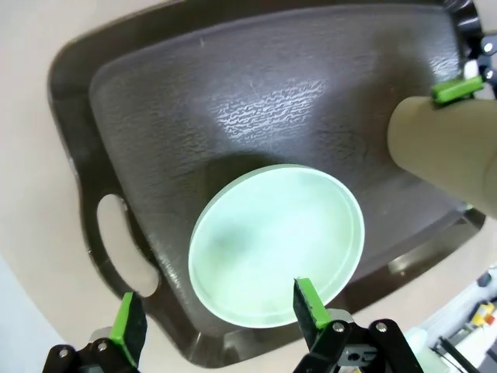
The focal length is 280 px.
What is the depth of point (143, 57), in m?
0.162
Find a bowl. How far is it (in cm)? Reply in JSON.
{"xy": [275, 245], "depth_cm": 20.6}
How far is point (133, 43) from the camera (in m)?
0.152
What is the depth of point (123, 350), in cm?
10.2
